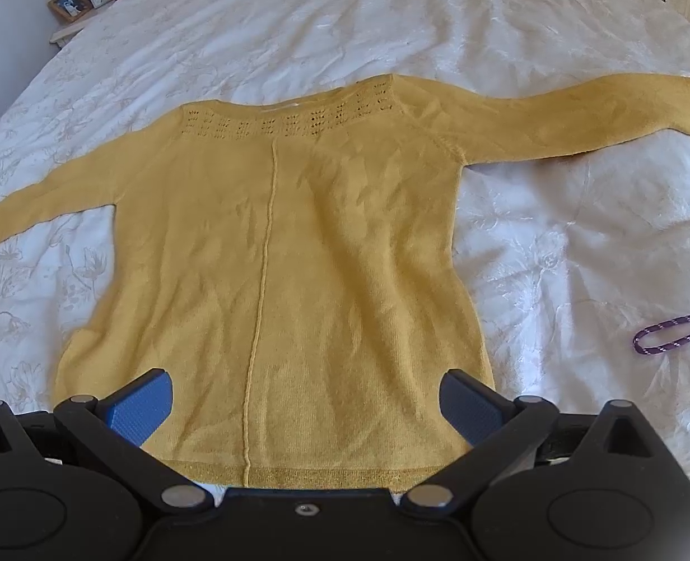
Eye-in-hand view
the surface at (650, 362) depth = 26 cm
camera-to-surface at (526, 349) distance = 30 cm
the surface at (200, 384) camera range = 33 cm
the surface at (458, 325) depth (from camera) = 32 cm
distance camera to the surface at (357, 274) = 36 cm
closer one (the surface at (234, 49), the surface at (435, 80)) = the surface at (435, 80)
